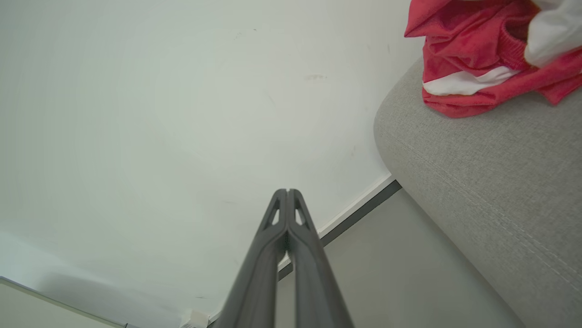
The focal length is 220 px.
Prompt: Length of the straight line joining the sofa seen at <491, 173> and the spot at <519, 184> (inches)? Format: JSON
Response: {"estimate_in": 1.0}

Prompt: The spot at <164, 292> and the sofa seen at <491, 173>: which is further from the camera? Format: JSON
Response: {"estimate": "spot at <164, 292>"}

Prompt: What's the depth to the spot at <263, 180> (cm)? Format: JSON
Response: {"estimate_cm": 65.6}

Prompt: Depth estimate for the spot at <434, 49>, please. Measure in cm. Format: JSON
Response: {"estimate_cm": 21.4}

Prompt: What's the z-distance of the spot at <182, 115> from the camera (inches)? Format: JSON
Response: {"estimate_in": 21.6}

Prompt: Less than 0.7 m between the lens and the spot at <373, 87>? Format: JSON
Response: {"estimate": true}

